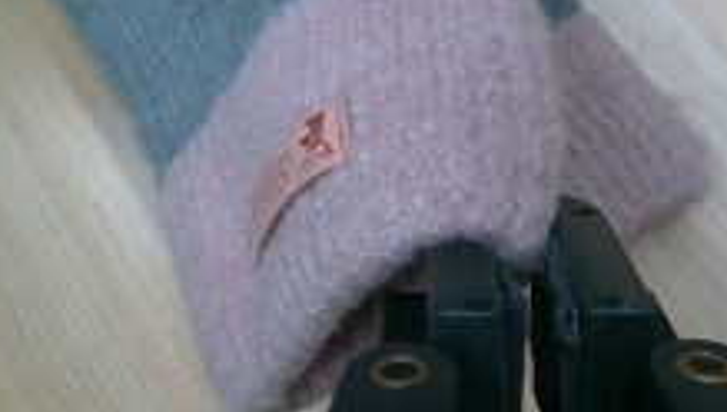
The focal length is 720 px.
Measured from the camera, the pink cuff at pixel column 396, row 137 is 10.6 cm away.
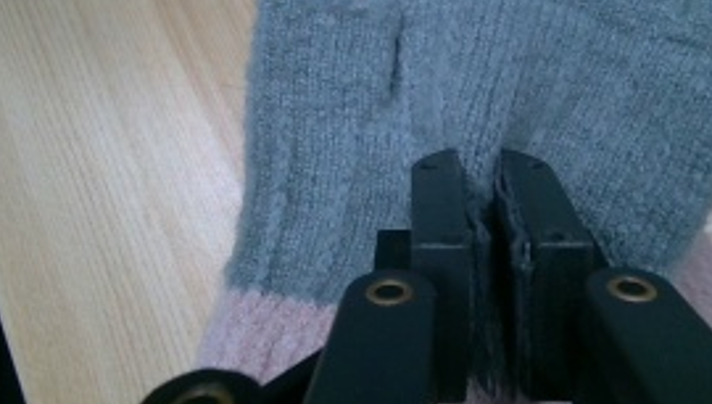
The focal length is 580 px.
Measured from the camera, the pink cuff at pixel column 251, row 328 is 16.3 cm away.
